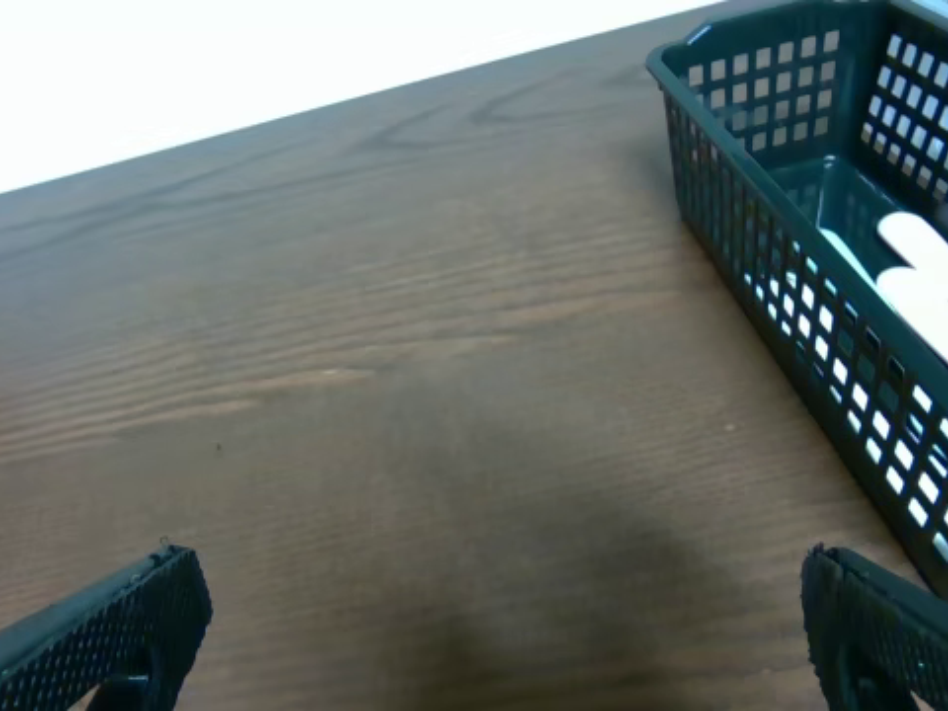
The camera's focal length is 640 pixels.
What is the depth value of the green basket seen at 789,218?
Around 8.5 inches.
In this wrist-cam shot, is the green basket seen at 789,218 on the left or the right side of the fingers?
Right.
Tell me the up/down offset of the green basket seen at 789,218 relative to the end effector's line of sight in the wrist image.
Up: 0.8 inches.
